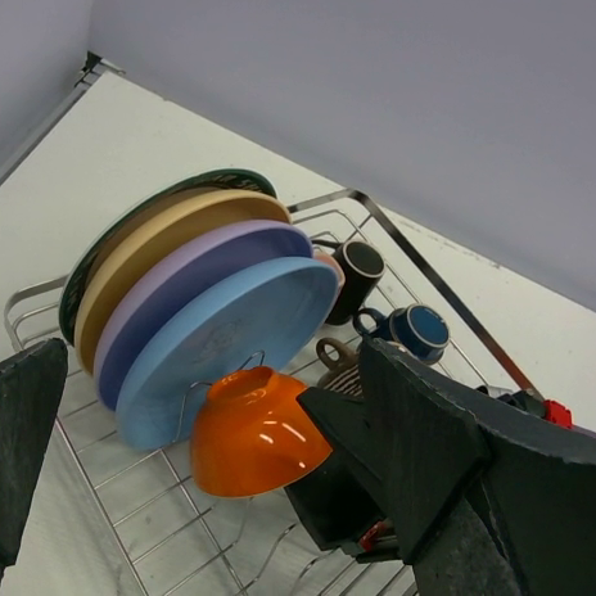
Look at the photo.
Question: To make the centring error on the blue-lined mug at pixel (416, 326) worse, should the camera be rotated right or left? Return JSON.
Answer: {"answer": "left"}

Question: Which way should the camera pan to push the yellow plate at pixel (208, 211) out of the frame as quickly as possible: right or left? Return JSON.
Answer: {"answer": "right"}

